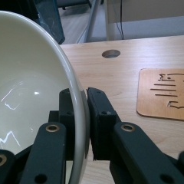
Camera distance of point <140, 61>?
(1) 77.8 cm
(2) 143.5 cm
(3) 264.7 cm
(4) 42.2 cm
4
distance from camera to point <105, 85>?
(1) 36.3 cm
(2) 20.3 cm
1
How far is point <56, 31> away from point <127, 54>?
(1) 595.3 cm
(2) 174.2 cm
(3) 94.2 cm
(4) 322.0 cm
2
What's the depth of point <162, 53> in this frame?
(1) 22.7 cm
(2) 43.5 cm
2
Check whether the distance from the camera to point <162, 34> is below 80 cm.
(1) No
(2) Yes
1
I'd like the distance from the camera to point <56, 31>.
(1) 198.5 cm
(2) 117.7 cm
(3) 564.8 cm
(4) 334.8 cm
1
